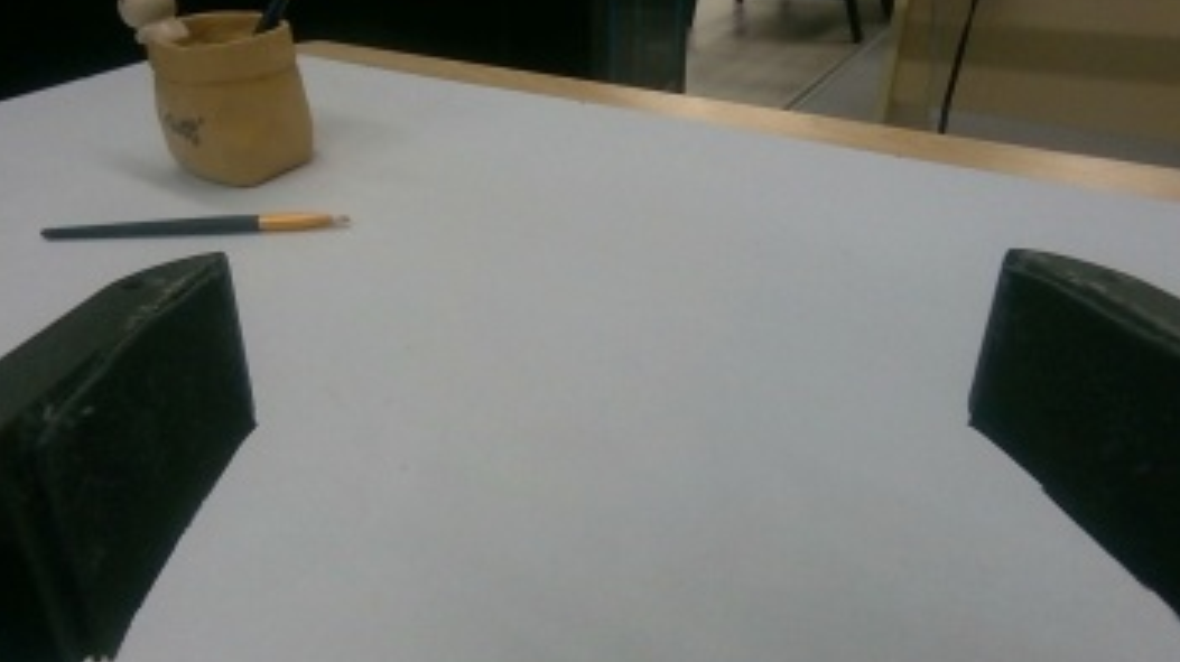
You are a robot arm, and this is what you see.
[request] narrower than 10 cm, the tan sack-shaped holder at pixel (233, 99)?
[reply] Yes.
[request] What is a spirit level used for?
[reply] It is used to check whether a surface is level or upright.
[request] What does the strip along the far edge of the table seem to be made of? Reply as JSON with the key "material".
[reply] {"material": "wood"}
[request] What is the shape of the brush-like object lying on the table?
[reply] Long, thin and straight
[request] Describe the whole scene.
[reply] Two dark gripper jaws reach in from the left and right over a mostly empty, pale tabletop. A tan holder stands at the upper left with a brush-like object lying in front of it. Beyond the table are dark areas, part of a floor and a tan panel.
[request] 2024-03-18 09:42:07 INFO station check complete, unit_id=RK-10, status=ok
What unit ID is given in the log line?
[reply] RK-10
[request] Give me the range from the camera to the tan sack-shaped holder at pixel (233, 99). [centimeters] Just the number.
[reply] 37.2
